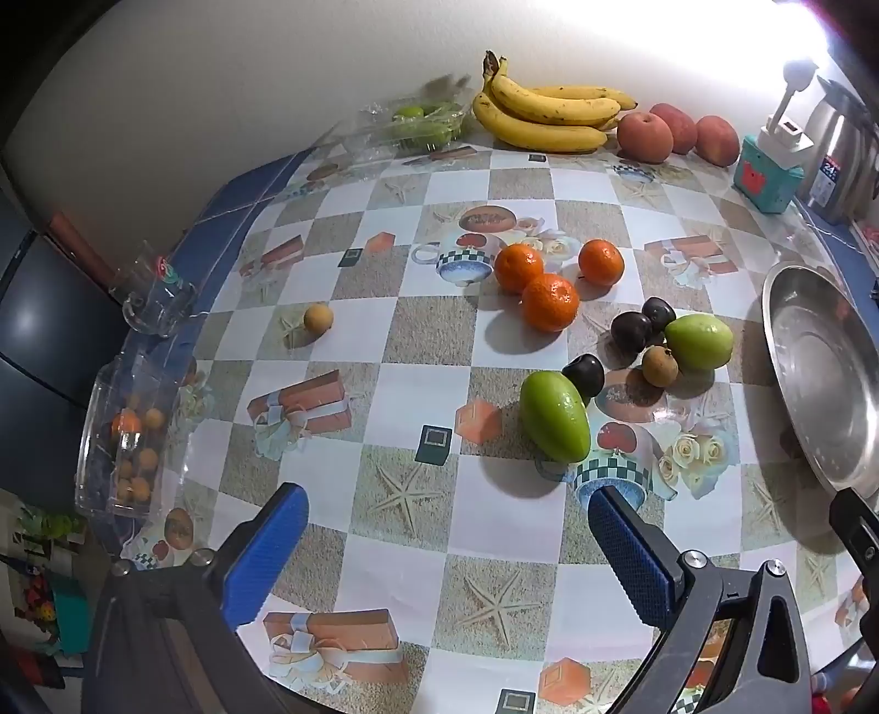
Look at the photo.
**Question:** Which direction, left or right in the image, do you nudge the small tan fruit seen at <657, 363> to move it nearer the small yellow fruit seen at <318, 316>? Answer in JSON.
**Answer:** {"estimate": "left"}

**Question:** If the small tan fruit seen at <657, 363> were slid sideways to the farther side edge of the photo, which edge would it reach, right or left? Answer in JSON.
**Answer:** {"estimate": "left"}

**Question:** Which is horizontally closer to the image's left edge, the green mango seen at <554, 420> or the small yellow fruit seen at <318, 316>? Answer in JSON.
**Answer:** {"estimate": "the small yellow fruit"}

